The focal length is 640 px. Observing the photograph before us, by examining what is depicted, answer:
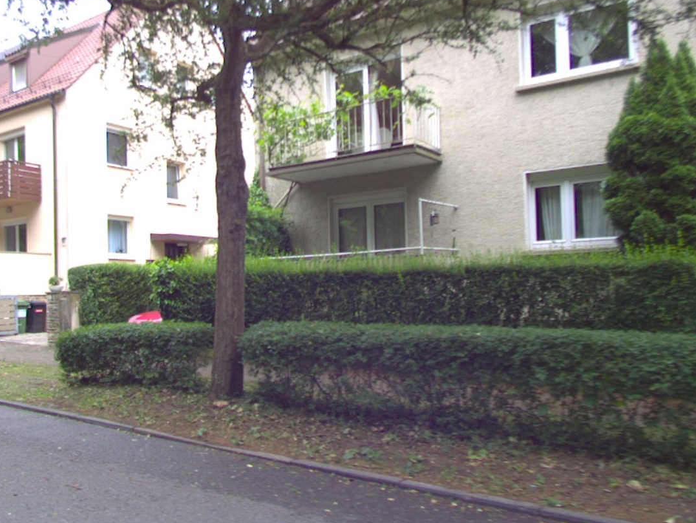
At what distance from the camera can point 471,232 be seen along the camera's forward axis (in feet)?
41.4

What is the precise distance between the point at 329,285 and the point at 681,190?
17.2 ft

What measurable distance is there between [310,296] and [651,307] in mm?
4868

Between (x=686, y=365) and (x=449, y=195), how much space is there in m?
8.33

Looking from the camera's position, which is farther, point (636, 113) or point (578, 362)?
point (636, 113)

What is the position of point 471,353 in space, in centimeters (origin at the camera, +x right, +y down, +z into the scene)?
(100, 74, 556)

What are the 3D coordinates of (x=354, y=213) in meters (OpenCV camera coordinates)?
(0.11, -1.03, 14.31)

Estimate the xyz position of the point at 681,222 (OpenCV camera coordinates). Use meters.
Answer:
(4.65, -0.53, 9.93)

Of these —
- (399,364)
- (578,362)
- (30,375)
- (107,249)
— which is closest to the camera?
(578,362)

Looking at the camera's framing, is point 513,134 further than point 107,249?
No

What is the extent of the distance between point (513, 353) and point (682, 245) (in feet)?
13.4

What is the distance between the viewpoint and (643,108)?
10.4 metres

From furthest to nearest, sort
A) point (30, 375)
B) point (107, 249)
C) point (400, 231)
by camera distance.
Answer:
point (107, 249) > point (400, 231) > point (30, 375)

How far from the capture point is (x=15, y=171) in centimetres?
1825

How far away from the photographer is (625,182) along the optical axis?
10.3m

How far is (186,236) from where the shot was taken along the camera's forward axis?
2147cm

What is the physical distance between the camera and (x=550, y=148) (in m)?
11.9

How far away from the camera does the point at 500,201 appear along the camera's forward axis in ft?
40.6

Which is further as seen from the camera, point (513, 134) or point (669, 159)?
point (513, 134)

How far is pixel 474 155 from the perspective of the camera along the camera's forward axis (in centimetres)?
1261

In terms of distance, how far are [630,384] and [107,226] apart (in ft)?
59.2

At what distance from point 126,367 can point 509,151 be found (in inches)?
311

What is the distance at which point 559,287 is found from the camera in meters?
8.88
